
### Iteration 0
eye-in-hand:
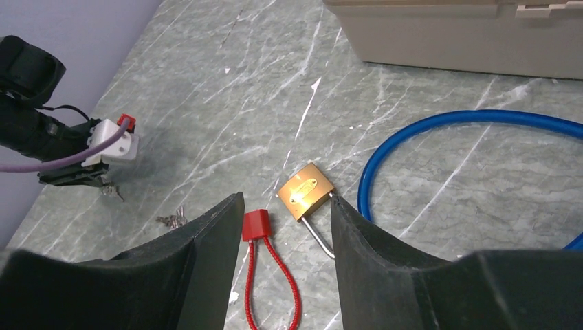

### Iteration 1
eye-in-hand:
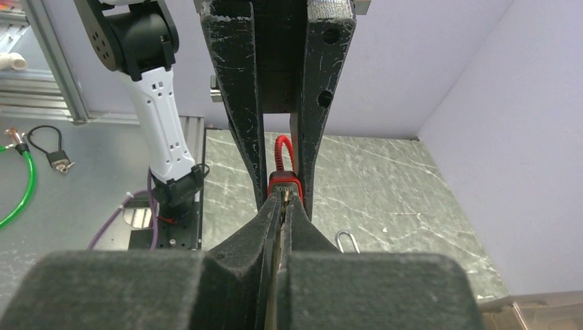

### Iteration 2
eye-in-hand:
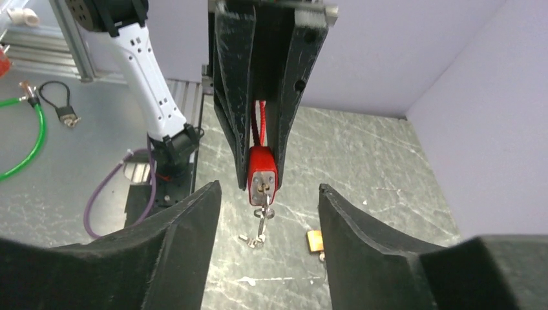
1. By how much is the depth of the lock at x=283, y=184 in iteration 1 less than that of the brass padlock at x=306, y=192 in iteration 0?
17.5 centimetres.
